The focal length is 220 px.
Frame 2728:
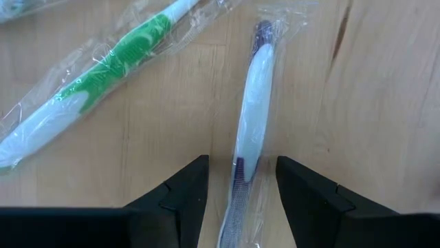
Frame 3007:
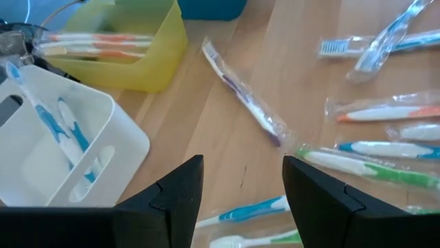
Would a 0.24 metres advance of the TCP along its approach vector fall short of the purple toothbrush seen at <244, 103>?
no
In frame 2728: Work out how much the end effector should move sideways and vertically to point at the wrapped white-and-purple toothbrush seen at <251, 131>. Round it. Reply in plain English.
To line the gripper up with the wrapped white-and-purple toothbrush seen at <251, 131>, it should move 0.00 metres to the right and 0.02 metres up.
